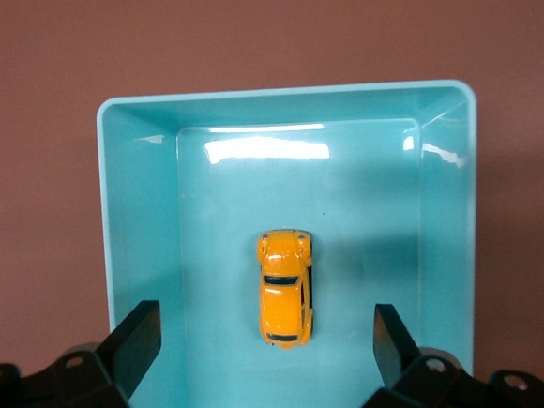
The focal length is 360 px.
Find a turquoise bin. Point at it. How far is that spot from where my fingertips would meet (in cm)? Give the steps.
Where the fingertips would meet: pixel (268, 324), depth ≈ 16.4 cm
Turquoise bin: pixel (361, 166), depth ≈ 31.9 cm
Ahead = object depth − fingertip depth = 31.9 − 16.4 = 15.5 cm
Right of the fingertips ≈ 7.2 cm
Down from the fingertips ≈ -8.0 cm
Distance = √(ahead² + right² + down²) = √(15.5² + 7.2² + (-8.0)²) = 18.9 cm
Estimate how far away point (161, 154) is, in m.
0.312
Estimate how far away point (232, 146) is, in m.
0.332
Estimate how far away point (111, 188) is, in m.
0.244
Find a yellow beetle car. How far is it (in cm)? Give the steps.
Position in the image: (282, 249)
Opposite edges: (284, 230), (286, 348)
Size in the image = √((286 − 284)² + (348 − 230)²) = 118 px
Actual size ≈ 10.1 cm
Depth = focal length × actual size ÷ size in the image = 360 × 10.1 ÷ 118 = 30.8 cm
